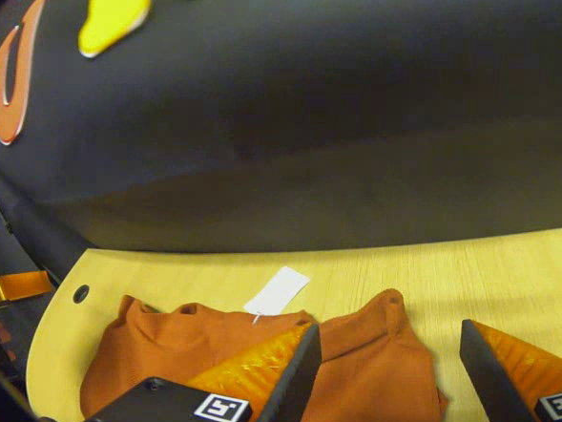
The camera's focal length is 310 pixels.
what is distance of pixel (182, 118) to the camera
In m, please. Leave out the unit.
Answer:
0.266
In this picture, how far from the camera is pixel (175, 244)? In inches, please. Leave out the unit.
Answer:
19.0
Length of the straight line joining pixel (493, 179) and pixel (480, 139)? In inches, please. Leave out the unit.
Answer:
2.3
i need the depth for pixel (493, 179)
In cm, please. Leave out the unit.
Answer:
23.6
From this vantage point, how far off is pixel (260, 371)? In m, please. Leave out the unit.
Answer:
0.104
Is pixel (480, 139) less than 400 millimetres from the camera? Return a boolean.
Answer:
true
